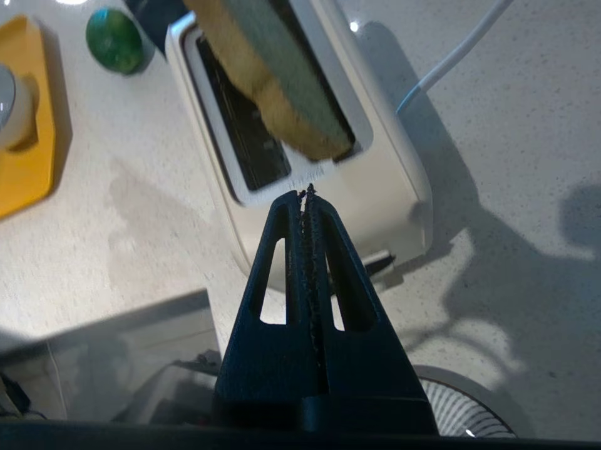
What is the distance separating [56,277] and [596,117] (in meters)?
0.59

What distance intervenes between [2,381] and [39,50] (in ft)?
5.03

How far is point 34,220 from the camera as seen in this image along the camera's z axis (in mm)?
506

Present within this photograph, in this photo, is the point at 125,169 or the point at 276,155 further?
the point at 125,169

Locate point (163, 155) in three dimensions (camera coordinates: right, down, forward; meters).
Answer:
(-0.165, -0.084, 0.474)

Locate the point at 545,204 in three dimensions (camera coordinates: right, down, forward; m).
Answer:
(0.208, -0.017, 0.366)

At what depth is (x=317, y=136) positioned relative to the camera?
0.756 feet

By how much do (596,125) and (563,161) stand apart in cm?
4.0

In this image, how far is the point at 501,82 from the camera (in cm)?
39.3

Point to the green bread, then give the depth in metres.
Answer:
(285, 80), 0.226 metres

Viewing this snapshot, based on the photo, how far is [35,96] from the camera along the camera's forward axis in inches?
19.99

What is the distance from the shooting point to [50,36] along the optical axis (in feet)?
1.84

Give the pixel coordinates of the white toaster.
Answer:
(391, 188)

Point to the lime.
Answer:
(114,40)

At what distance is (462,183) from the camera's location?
1.264ft

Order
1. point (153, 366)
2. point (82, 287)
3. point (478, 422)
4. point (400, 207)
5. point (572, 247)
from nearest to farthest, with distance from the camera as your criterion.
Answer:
1. point (400, 207)
2. point (478, 422)
3. point (572, 247)
4. point (82, 287)
5. point (153, 366)

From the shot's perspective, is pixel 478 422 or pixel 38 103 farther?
pixel 38 103

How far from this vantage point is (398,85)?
41.8 cm

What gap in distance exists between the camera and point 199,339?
133.1 cm

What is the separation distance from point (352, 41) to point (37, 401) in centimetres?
176.4
